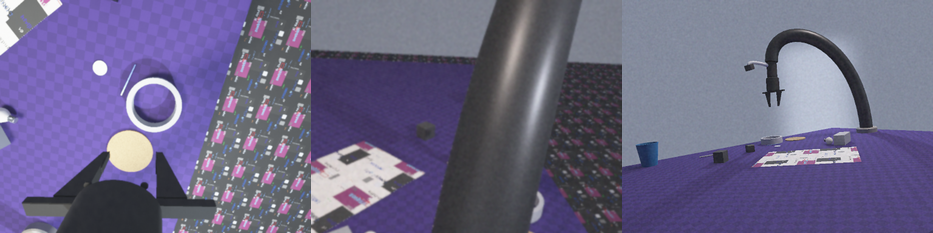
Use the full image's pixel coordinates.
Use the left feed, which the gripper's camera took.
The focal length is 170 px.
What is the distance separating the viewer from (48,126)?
333 millimetres

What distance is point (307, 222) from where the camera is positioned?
1.306 metres

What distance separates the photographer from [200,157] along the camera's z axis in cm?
117.5

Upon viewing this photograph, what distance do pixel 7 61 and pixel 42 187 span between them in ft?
0.853

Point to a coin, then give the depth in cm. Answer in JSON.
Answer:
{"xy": [99, 68], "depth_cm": 29.7}

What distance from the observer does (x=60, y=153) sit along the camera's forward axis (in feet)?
1.146

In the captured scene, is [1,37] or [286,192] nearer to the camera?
[1,37]

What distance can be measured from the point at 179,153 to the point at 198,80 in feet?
0.475

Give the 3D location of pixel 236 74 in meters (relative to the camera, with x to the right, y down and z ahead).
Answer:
(0.472, -0.245, 1.011)

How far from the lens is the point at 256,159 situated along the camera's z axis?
1.167 m

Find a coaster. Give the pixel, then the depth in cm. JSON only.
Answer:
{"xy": [130, 150], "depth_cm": 33.9}

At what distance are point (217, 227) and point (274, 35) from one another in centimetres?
137.4

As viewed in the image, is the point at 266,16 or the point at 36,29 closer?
the point at 36,29

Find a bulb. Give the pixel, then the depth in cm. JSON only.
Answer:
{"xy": [7, 116], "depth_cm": 31.0}

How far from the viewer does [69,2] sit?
0.271 metres

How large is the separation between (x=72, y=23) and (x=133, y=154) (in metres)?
0.251

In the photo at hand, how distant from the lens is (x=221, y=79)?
0.980 feet

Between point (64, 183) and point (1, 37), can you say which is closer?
point (1, 37)

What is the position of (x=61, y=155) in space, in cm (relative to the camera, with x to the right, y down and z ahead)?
(-18.9, 7.9, 35.1)

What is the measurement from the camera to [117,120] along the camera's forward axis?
0.325 meters
